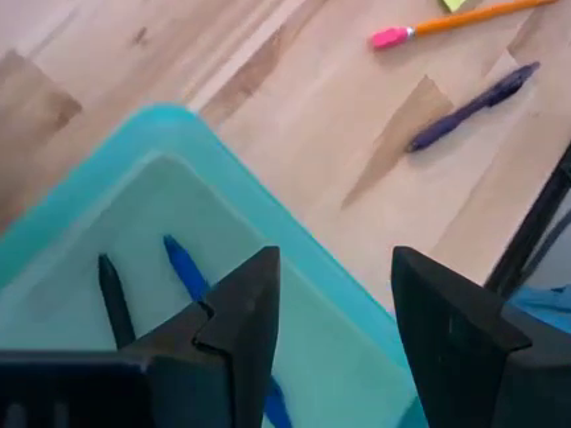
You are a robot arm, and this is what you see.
> Compared with the left side of the image, does the right side show less or more of the blue pen @ (185, 270)?
less
> Viewing the camera frame through a mirror by mistake, on which side of the gripper would the blue pen @ (185, 270) seem to be, right or left?
right
